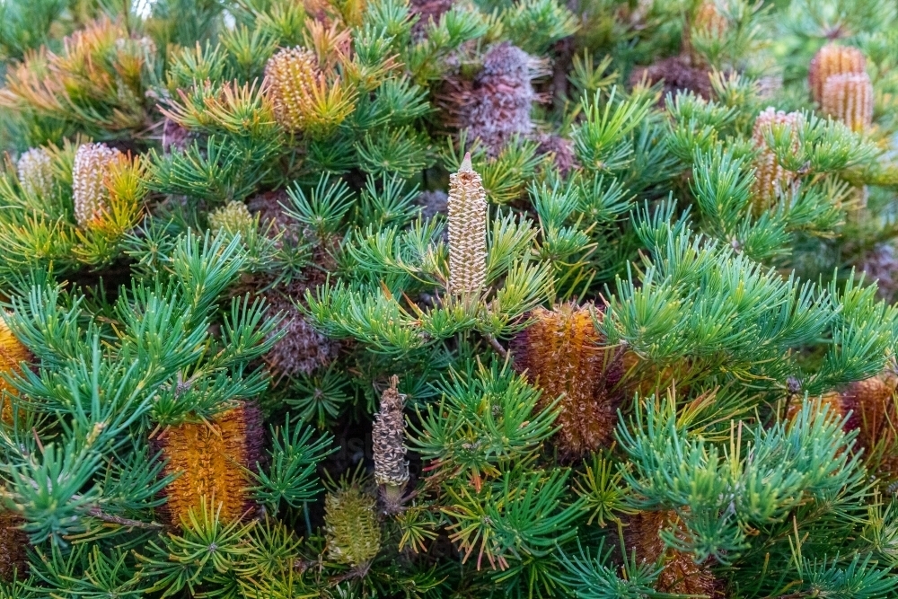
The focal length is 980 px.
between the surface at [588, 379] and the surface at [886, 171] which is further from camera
surface at [886, 171]
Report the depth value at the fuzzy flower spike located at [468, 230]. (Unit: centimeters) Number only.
87.3
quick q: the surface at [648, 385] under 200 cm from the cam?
Yes
